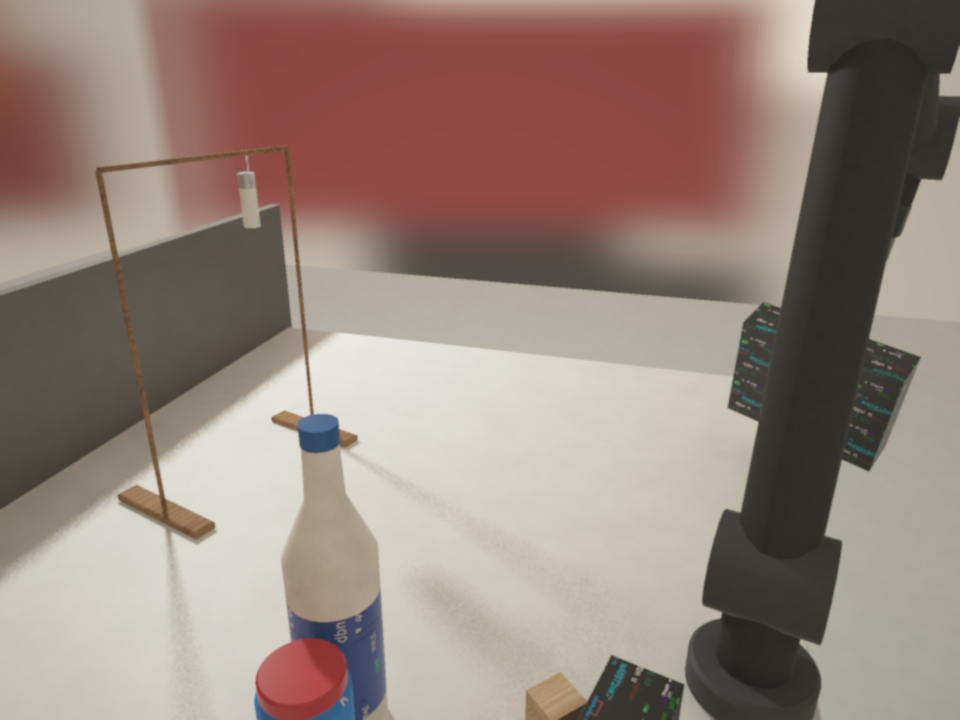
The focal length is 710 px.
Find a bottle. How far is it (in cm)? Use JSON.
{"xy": [335, 569], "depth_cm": 52.7}
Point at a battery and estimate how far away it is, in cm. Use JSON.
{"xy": [249, 199], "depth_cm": 92.1}
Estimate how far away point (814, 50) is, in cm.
53.0
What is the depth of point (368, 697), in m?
0.584
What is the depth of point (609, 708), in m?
0.560
